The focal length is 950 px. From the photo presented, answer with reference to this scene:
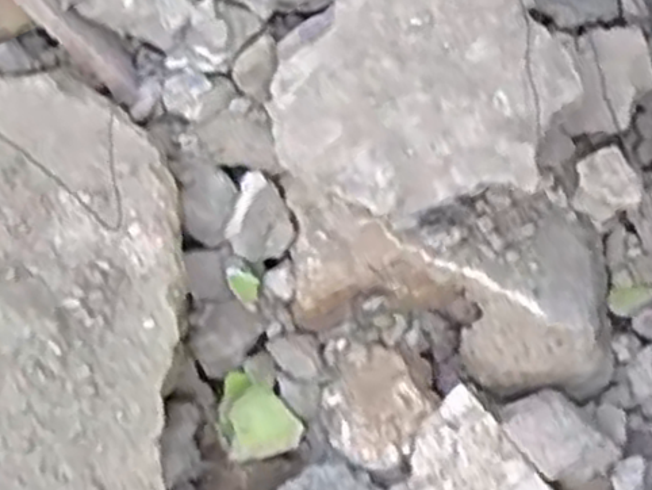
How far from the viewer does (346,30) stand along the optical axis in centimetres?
39.1

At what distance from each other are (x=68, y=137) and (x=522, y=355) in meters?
0.219

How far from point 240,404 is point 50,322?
109 mm

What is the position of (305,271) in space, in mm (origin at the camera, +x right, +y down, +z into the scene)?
(-9, 12, 427)

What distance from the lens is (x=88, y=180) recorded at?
15.33 inches

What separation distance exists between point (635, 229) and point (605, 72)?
83mm

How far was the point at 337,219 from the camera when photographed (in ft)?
1.379

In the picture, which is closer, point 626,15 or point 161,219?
point 161,219

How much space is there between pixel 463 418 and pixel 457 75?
14.9 centimetres

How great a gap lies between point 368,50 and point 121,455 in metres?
0.184

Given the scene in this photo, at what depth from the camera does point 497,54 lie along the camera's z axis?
387 mm

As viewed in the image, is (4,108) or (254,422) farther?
(254,422)

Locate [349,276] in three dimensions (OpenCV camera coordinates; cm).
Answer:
(1.1, 1.4, 43.0)

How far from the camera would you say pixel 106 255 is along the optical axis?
0.380 meters

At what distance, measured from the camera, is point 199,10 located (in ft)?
1.355

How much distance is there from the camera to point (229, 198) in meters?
0.431

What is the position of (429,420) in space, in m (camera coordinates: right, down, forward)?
(0.046, 0.077, 0.421)

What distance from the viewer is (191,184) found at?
427 mm

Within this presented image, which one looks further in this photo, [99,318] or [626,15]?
[626,15]

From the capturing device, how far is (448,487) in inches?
16.01

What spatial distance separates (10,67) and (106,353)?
156 millimetres
